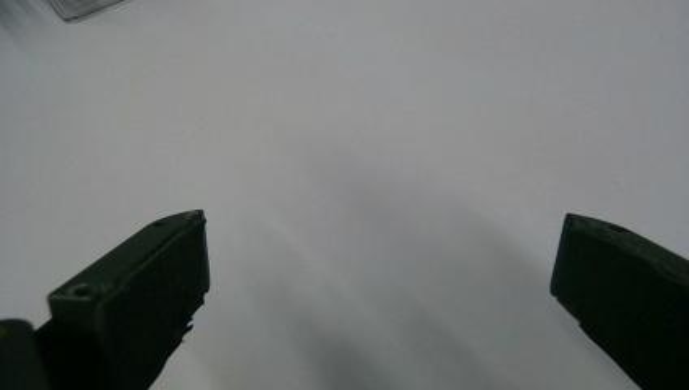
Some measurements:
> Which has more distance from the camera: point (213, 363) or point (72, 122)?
point (72, 122)
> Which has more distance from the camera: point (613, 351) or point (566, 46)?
point (566, 46)
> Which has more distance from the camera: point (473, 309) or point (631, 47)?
point (631, 47)
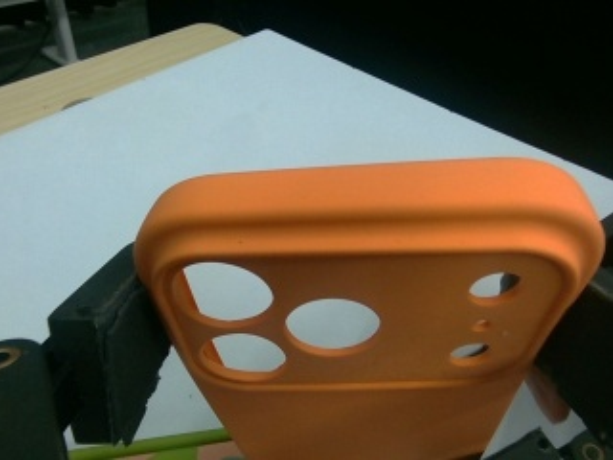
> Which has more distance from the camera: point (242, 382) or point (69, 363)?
point (242, 382)
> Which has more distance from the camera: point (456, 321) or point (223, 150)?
point (223, 150)
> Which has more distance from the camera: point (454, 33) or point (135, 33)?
point (135, 33)
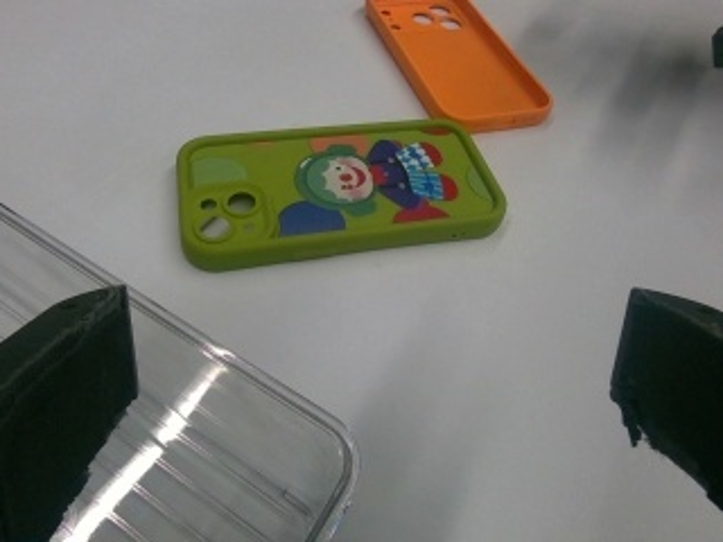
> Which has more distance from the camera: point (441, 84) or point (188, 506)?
point (441, 84)
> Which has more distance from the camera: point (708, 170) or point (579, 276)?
point (708, 170)
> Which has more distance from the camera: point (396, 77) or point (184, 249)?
point (396, 77)
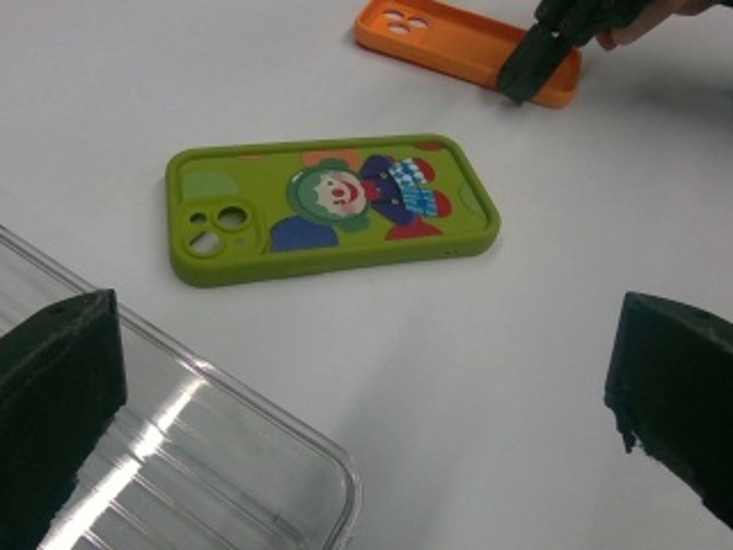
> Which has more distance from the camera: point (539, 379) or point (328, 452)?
point (539, 379)
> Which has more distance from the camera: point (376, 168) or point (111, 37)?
point (111, 37)
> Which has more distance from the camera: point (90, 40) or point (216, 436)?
point (90, 40)
